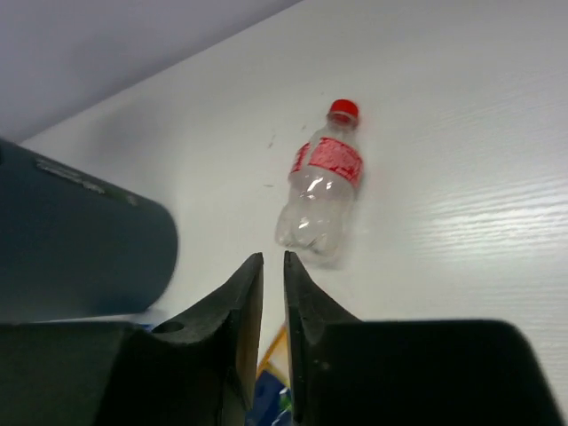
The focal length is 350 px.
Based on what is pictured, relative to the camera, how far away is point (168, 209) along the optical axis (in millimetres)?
482

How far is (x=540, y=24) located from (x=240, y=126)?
323 millimetres

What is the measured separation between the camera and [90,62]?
1.834ft

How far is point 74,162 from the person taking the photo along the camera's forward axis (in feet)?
2.11

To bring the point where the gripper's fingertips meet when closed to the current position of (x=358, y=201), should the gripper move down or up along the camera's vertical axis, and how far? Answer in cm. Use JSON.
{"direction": "up", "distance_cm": 3.4}

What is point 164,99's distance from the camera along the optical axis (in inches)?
21.59

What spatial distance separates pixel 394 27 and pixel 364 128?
0.12m

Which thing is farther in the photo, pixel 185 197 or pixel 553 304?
pixel 185 197

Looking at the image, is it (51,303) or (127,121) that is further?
(127,121)

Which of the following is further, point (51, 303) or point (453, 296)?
point (51, 303)

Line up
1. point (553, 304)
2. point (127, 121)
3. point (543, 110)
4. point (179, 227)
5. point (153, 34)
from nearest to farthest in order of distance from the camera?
point (553, 304) → point (543, 110) → point (179, 227) → point (153, 34) → point (127, 121)

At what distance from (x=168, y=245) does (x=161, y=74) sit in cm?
30.7

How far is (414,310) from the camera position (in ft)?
0.98

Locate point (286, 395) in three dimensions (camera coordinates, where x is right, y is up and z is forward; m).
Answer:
(0.000, -0.141, 0.274)

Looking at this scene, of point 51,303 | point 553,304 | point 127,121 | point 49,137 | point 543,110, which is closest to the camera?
point 553,304

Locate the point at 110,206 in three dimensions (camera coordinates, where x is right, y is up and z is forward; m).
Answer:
(-0.188, 0.010, 0.375)

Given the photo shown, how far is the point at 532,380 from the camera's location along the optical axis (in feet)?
0.10

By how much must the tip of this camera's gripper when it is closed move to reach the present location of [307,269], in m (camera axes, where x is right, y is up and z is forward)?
(0.027, -0.036, 0.210)

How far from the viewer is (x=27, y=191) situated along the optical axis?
294 millimetres

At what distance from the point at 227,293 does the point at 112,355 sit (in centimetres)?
6.8

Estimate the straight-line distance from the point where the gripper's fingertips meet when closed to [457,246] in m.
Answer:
0.21

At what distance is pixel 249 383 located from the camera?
10.3cm

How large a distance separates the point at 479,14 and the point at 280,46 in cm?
22.9

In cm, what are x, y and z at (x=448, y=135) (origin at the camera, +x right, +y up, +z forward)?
(15.1, 7.4, 32.3)

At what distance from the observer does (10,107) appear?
0.67 m

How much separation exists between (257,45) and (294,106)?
0.410 ft

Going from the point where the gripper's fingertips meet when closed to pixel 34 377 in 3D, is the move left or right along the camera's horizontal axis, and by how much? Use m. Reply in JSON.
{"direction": "left", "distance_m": 0.017}
